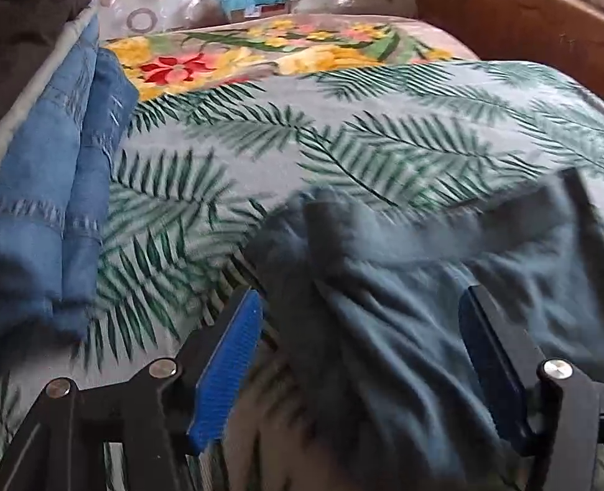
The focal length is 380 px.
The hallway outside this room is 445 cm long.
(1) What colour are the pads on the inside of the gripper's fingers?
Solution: The gripper's finger pads are blue.
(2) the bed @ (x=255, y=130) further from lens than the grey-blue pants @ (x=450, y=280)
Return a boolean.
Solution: True
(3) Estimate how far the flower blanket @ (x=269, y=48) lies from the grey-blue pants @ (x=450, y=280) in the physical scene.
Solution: ~101.0 cm.
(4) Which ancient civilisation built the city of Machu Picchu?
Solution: Machu Picchu was built by the Inca.
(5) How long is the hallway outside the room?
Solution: The hallway is 445 cm long.
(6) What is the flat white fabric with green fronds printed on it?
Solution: A leaf-print bed cover
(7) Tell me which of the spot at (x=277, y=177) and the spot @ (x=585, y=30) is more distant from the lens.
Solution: The spot @ (x=585, y=30).
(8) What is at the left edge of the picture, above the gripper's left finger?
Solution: It is a pile of folded clothes, including blue denim.
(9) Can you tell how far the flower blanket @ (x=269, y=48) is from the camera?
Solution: ~98.6 cm.
